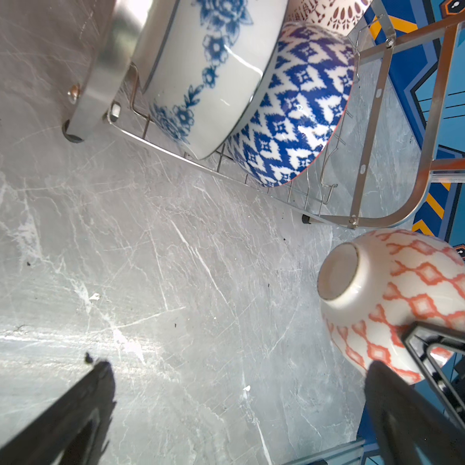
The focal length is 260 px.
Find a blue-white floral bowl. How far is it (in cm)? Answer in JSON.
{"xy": [278, 144], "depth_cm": 17.2}
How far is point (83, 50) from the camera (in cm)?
19.9
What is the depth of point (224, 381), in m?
0.337
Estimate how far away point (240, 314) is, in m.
0.339
